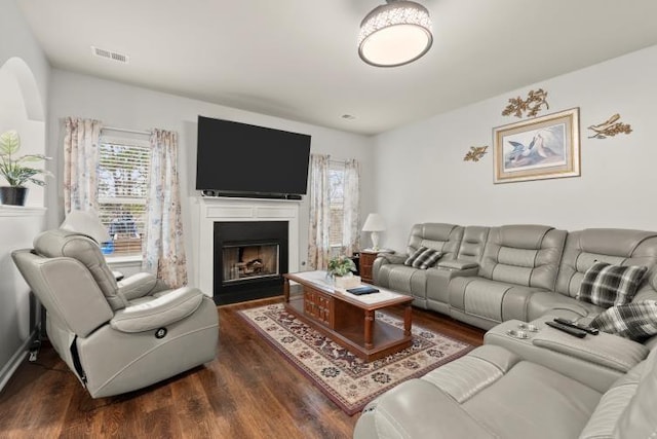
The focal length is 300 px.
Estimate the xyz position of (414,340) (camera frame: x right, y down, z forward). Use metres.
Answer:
(0.80, 1.13, 2.84)

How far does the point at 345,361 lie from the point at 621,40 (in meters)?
3.70

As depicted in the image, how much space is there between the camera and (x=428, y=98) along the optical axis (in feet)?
13.0

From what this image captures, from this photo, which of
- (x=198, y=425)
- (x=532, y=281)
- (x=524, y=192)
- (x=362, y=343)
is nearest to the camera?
(x=198, y=425)

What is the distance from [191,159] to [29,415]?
296 cm

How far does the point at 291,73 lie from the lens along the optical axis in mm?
3275

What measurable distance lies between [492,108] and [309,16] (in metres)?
2.86

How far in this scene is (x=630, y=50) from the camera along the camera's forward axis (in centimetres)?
290

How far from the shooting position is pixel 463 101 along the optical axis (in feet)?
13.5

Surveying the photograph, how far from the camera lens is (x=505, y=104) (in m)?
3.87

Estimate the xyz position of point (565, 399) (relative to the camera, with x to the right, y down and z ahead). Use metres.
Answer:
(0.93, 0.70, 1.19)

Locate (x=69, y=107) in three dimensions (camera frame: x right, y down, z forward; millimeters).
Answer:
(-2817, -1216, 3299)

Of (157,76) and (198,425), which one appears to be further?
(157,76)

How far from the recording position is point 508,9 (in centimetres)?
226

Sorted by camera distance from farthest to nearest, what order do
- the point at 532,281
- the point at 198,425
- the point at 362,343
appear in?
1. the point at 532,281
2. the point at 362,343
3. the point at 198,425

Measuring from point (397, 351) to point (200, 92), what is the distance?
3673 millimetres

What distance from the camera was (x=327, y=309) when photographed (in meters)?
2.93

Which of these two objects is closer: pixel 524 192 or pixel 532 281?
pixel 532 281

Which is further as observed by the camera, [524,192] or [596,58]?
[524,192]

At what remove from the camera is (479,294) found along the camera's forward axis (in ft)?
9.95

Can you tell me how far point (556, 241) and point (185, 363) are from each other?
359 cm

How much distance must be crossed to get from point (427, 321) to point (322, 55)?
2.98 metres

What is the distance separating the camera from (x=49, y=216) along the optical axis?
324 cm
